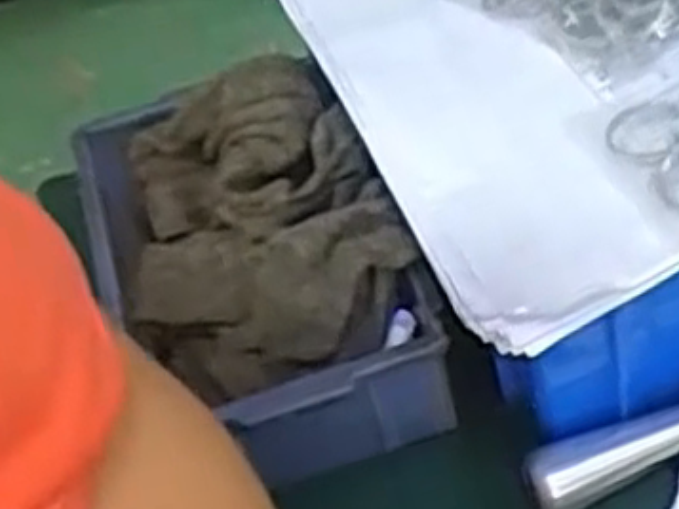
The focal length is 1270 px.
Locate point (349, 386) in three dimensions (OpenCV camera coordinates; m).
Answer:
(0.003, 0.038, 0.367)

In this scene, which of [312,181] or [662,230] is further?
[312,181]

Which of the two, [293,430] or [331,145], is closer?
[293,430]

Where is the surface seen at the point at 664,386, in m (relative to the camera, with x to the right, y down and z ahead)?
(0.101, 0.042, 0.388)

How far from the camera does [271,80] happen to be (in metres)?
0.444

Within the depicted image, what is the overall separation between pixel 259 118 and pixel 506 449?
13.7 centimetres

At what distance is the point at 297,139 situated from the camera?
1.411ft

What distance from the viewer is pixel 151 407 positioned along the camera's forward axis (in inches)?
11.55

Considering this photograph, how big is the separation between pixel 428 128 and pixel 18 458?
0.190 metres

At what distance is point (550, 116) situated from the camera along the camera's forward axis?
366 millimetres

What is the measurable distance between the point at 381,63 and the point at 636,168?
0.342ft

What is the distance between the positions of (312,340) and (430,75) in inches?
3.56

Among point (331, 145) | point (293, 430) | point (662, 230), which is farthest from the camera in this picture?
point (331, 145)

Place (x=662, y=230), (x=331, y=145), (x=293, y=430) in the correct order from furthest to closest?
1. (x=331, y=145)
2. (x=293, y=430)
3. (x=662, y=230)

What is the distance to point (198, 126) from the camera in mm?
445

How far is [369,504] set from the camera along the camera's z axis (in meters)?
0.402

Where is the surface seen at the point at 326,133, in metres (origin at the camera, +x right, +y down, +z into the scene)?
(-0.004, -0.040, 0.425)

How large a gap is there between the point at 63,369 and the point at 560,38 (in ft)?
0.653

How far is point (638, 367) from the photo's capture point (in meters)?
0.391

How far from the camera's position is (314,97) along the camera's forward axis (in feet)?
1.438

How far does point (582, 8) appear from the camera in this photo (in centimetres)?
38.1

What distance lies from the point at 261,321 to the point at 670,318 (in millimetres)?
129

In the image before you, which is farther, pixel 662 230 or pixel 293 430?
pixel 293 430
